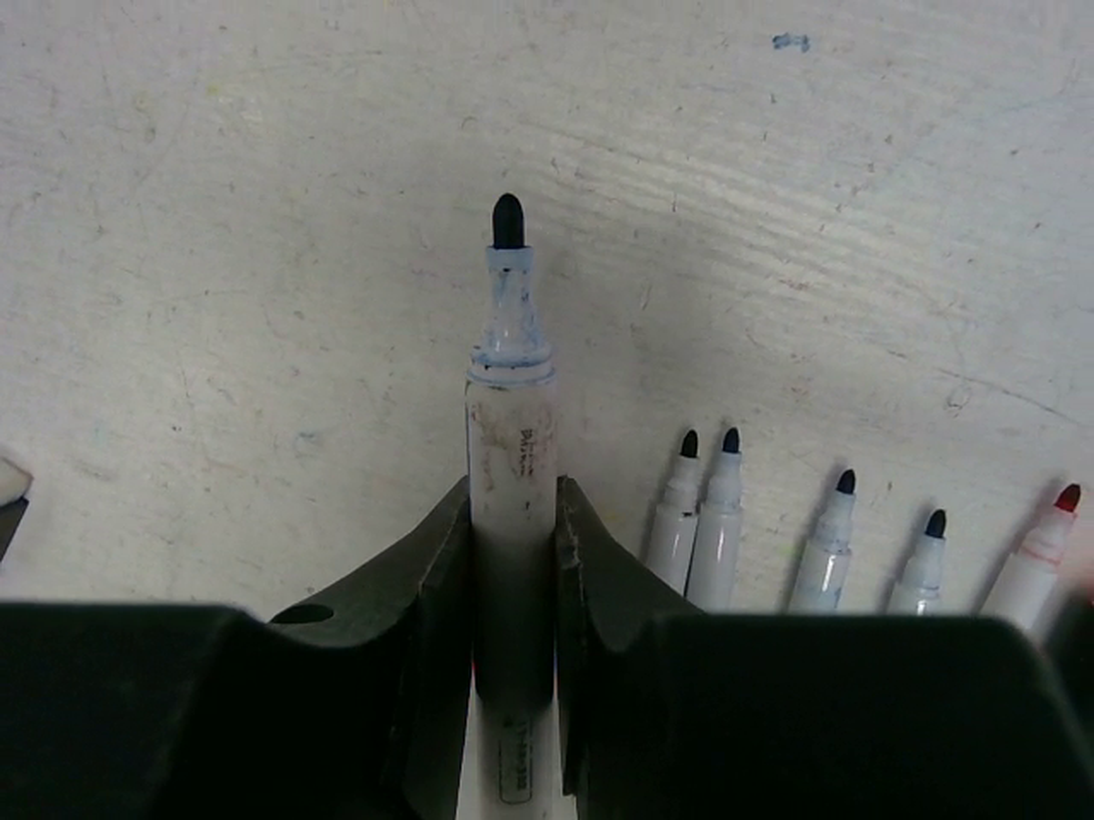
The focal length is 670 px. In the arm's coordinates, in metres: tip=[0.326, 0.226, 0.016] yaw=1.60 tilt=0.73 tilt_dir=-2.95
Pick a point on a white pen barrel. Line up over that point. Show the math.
White pen barrel: pixel (510, 429)
Where the gripper would land: (519, 494)
Gap right in the image: about 0.005 m
Gap up in the image: about 0.021 m
Image right, in the arm's axes = (cos(yaw), sin(yaw)) = (cos(1.60), sin(1.60)) = (-0.029, 1.000)
Image up, in the arm's axes = (-sin(yaw), cos(yaw)) = (-1.000, -0.029)
Move = gap right * image right + gap up * image up = 0.005 * (-0.029, 1.000) + 0.021 * (-1.000, -0.029) = (-0.021, 0.004) m
New position = tip + move = (0.326, 0.226) + (-0.021, 0.004) = (0.305, 0.230) m
Distance to move = sqrt((-0.021)^2 + 0.004^2) = 0.021 m
Lined up already (within 0.02 m)? 0.021 >= 0.02, so no
